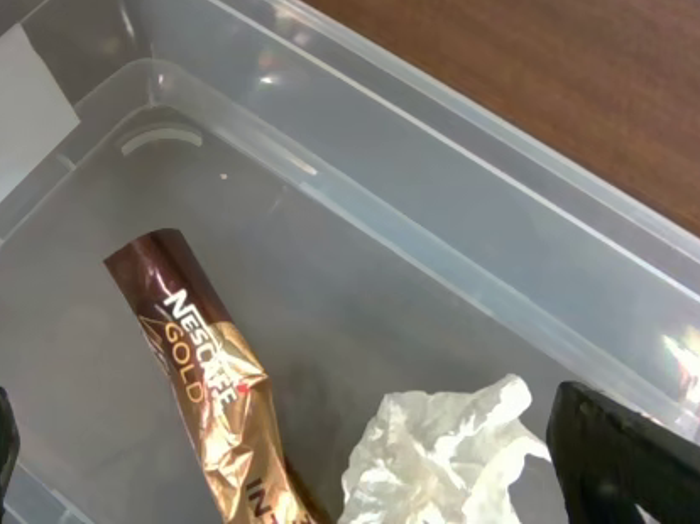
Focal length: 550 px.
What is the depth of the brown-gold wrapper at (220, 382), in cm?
20.8
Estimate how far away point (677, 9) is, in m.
0.334
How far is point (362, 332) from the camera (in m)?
0.248
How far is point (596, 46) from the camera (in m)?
0.321
